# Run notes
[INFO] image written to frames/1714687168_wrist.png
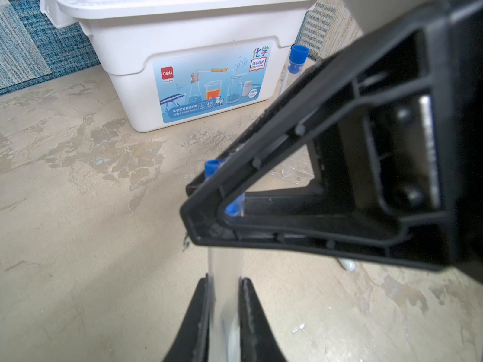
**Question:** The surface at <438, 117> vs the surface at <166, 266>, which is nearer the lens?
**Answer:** The surface at <438, 117>

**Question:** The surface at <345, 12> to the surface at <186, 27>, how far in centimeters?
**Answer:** 45.9 centimetres

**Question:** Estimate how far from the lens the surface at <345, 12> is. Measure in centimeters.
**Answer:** 49.1 centimetres

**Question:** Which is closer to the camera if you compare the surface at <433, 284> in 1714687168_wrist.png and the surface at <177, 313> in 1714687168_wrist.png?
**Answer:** The surface at <177, 313> in 1714687168_wrist.png

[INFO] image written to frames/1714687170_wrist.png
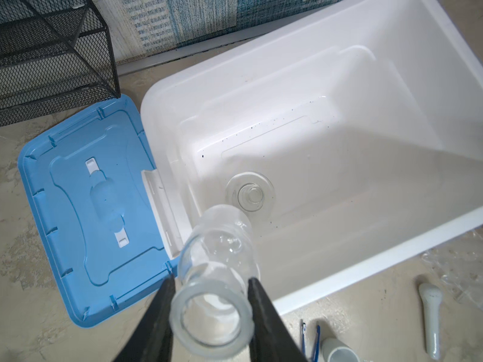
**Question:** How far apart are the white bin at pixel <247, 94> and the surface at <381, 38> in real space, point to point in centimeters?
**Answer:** 17.0 centimetres

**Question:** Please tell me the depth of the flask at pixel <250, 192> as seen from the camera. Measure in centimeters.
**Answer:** 36.8 centimetres

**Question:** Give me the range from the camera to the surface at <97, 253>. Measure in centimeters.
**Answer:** 32.5 centimetres

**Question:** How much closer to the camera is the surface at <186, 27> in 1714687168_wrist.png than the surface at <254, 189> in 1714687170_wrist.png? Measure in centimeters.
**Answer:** 14.4 centimetres

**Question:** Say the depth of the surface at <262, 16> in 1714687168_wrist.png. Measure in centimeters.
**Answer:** 26.1 centimetres

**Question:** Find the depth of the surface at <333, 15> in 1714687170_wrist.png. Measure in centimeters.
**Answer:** 22.6 centimetres

